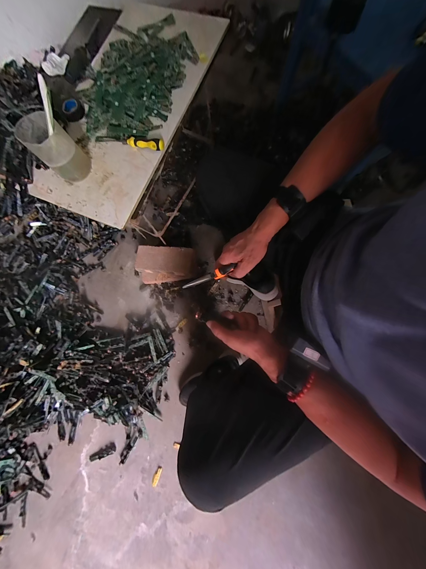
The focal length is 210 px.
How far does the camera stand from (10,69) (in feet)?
3.070

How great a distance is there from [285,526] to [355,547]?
0.726ft

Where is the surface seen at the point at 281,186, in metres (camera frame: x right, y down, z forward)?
(0.115, -0.164, 0.351)

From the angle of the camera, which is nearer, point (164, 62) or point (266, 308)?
point (164, 62)

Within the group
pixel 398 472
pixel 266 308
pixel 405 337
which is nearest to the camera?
pixel 405 337

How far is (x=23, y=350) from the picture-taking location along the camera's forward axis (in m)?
0.745

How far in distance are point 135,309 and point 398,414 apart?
783mm

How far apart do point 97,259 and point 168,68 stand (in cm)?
67.8

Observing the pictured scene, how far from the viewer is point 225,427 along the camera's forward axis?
1.027 ft

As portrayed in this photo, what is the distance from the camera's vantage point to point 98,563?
67.1cm

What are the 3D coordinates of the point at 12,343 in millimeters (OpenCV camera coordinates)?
(-705, 209, 736)

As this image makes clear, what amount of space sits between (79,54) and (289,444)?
0.918 metres

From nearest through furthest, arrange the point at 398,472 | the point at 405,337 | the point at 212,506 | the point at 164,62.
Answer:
the point at 405,337, the point at 398,472, the point at 212,506, the point at 164,62

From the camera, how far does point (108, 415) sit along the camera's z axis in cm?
71.6

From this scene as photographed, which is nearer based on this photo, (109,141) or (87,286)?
(109,141)

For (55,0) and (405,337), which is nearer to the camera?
(405,337)

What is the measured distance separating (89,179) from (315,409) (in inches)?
24.16

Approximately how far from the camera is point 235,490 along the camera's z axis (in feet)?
0.962

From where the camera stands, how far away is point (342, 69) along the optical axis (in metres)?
0.507

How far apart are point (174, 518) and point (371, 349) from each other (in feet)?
2.807

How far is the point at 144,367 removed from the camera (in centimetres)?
76.3

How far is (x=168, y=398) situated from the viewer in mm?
756

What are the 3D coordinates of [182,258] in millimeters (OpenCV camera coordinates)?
(-115, -96, 775)
